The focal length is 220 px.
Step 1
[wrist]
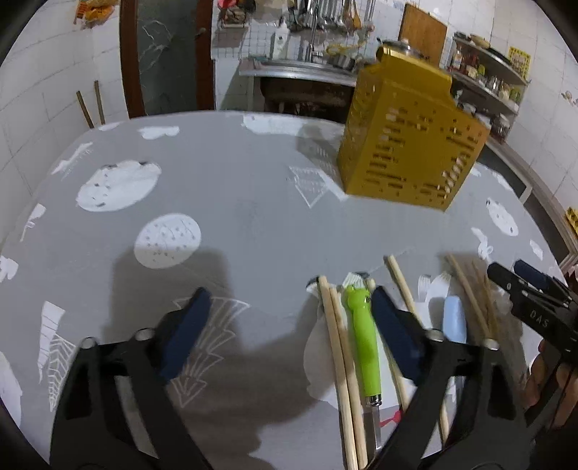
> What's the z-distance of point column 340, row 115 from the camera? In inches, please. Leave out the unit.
39.7
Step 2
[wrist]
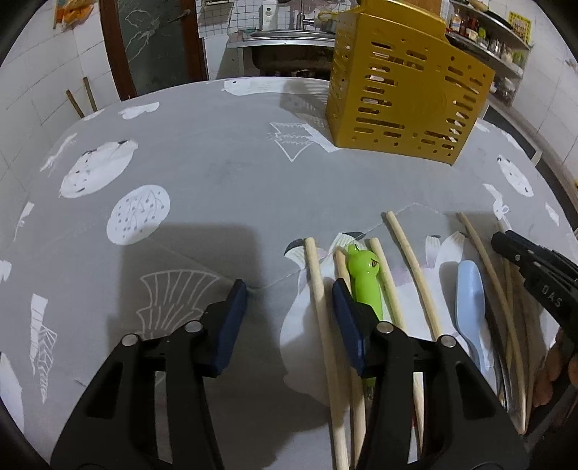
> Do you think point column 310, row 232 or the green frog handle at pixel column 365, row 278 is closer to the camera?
green frog handle at pixel column 365, row 278
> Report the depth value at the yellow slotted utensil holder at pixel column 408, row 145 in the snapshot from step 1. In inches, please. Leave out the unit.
7.2
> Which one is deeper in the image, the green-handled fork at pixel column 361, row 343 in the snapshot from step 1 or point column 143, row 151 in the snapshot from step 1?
point column 143, row 151 in the snapshot from step 1
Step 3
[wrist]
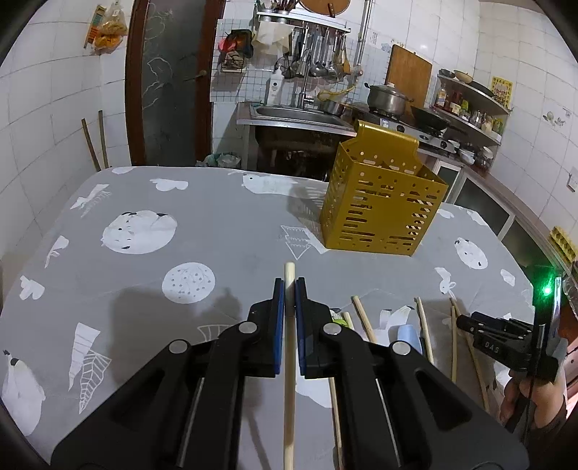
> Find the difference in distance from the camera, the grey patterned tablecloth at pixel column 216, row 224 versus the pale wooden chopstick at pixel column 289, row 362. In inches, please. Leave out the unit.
7.8
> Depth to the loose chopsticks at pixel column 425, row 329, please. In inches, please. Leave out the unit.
8.3
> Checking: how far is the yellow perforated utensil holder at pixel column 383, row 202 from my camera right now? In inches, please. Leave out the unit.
10.2
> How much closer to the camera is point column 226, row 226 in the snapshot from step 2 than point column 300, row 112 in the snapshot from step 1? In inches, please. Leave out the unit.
33.8
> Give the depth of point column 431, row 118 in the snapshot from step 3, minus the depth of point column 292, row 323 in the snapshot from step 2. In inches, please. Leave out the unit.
40.0
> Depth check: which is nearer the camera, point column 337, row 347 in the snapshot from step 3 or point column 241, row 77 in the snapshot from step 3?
point column 337, row 347 in the snapshot from step 3
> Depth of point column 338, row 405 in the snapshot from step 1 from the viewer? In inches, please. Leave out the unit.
4.0
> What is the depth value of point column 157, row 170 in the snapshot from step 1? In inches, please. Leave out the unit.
8.8
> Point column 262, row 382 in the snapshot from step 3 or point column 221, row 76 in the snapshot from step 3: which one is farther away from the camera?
point column 221, row 76 in the snapshot from step 3
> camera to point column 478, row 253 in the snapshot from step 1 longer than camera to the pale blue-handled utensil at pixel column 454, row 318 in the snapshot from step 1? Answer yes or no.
yes
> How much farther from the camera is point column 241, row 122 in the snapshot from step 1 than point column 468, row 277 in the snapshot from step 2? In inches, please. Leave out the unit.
7.8
